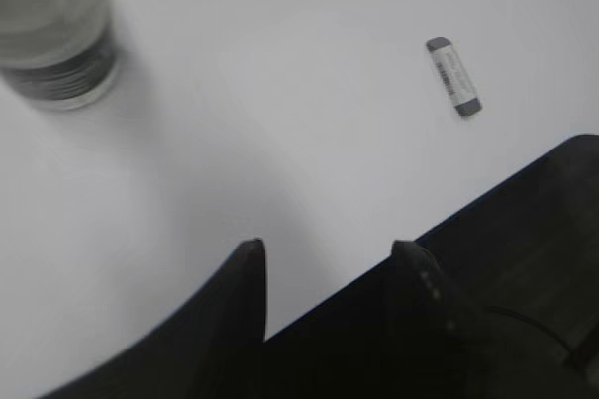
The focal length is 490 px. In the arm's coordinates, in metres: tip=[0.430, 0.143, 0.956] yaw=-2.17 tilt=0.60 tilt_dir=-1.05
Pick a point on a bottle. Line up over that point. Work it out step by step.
Bottle: pixel (57, 51)
Going straight down, the gripper lands at: (233, 244)
Gap right in the image ~ -0.088 m
Gap up in the image ~ 0.084 m
Image right, in the arm's axes = (cos(yaw), sin(yaw)) = (cos(-2.17), sin(-2.17)) = (-0.564, -0.826)
Image up, in the arm's axes = (-sin(yaw), cos(yaw)) = (0.826, -0.564)
Move = gap right * image right + gap up * image up = -0.088 * (-0.564, -0.826) + 0.084 * (0.826, -0.564) = (0.119, 0.025) m
Goal = tip + move = (0.430, 0.143) + (0.119, 0.025) = (0.549, 0.168) m
Length of the move = sqrt(0.119**2 + 0.025**2) = 0.122 m
Lined up before moving (within 0.02 m)? 0.122 >= 0.02, so no
